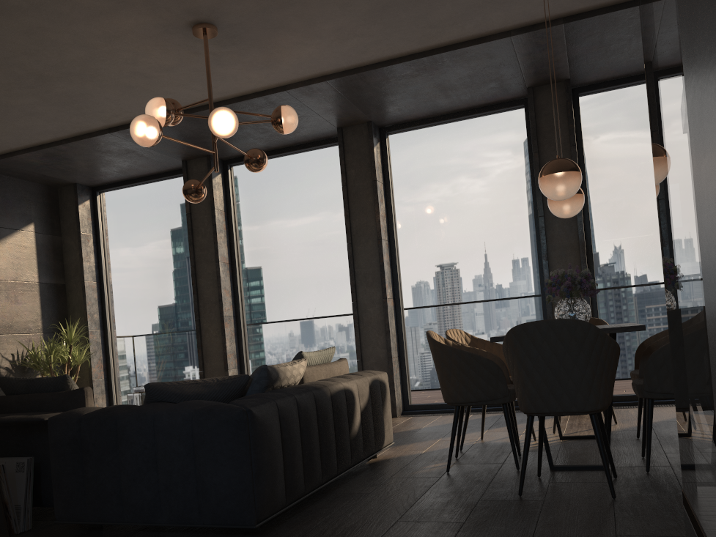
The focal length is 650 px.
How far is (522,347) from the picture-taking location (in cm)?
302

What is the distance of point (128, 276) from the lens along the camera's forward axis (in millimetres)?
8021

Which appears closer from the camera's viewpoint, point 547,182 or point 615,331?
point 615,331

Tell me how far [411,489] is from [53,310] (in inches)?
236

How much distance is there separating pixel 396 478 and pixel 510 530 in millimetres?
1205

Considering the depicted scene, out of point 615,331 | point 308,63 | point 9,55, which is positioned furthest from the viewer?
point 308,63

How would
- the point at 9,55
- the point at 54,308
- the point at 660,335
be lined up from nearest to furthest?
the point at 660,335 → the point at 9,55 → the point at 54,308

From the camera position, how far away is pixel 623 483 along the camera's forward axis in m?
3.11

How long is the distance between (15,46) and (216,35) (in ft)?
4.58

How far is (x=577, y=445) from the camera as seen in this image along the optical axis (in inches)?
164

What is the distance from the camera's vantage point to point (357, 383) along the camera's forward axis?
12.8ft

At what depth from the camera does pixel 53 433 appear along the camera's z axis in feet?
9.90

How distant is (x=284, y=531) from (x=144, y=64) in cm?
384

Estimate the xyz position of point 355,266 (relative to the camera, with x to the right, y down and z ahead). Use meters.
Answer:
(-0.03, -0.02, 6.69)

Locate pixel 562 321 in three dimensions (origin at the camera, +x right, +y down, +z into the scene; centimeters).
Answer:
(93, 24, 292)

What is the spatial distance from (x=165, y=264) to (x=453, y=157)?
143 inches

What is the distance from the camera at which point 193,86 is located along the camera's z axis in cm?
562

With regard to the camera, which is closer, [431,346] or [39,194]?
[431,346]

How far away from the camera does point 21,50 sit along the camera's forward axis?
15.6ft

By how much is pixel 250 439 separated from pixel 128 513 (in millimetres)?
716

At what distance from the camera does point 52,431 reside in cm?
302

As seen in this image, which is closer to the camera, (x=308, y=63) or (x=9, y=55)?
(x=9, y=55)

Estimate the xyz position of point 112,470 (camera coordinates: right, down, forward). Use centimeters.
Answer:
(-112, 92, 288)
